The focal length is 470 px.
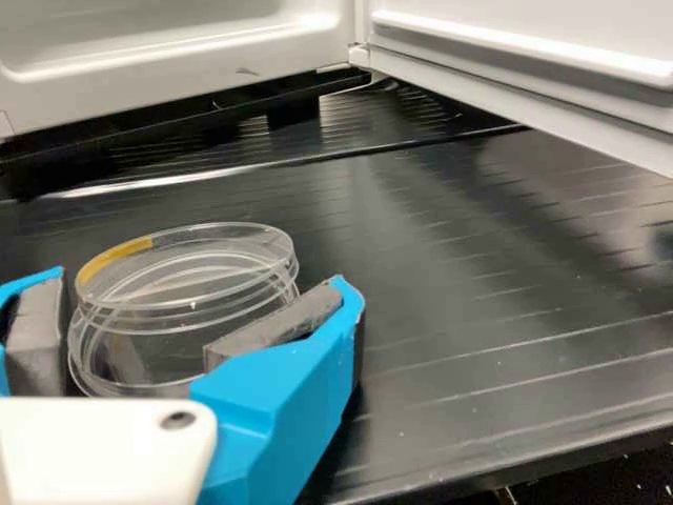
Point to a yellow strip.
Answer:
(111, 256)

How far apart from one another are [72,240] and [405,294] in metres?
0.20

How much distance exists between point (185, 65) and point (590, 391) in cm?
36.6

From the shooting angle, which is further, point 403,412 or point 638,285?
point 638,285

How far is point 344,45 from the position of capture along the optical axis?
424 millimetres

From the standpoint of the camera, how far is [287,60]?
0.43m

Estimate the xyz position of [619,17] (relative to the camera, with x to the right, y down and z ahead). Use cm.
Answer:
(12.7, -10.4, 20.8)

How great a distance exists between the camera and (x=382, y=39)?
14.54 inches

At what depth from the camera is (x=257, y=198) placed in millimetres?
309

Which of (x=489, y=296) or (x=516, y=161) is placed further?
(x=516, y=161)

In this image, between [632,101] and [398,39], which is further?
[398,39]

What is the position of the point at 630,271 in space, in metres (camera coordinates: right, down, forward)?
(0.135, 0.009, 0.215)

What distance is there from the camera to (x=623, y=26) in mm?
207

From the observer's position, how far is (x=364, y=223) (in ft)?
0.89

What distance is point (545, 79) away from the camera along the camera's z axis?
248mm

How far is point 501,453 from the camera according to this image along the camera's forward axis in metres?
0.14

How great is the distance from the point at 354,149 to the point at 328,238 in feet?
0.41

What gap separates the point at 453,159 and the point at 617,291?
0.16m

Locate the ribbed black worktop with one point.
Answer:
(506, 262)
